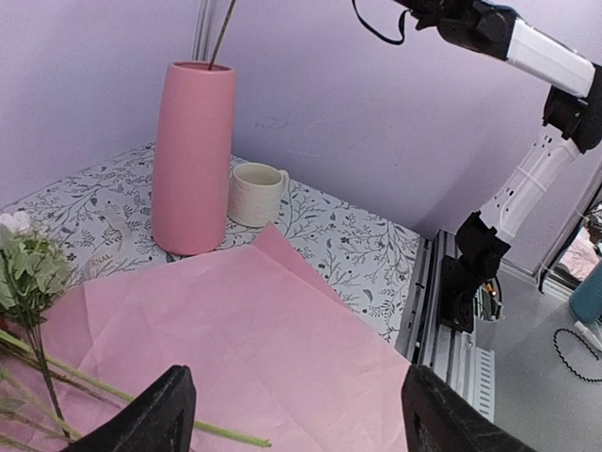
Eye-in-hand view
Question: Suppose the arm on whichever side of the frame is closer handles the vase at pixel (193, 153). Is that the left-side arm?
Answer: yes

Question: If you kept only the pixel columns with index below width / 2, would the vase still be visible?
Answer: yes

